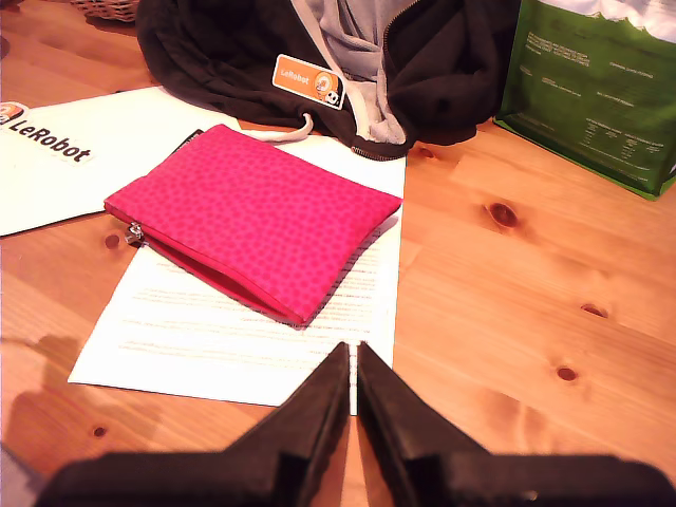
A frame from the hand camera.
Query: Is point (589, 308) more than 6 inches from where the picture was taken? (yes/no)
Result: yes
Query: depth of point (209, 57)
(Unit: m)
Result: About 0.571 meters from the camera.
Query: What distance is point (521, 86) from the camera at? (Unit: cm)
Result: 47.0 centimeters from the camera.
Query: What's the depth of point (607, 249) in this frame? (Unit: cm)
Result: Around 39.3 centimeters.
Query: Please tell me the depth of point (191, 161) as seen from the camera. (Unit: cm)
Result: 41.6 centimeters from the camera.
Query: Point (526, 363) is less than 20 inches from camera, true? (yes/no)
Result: yes
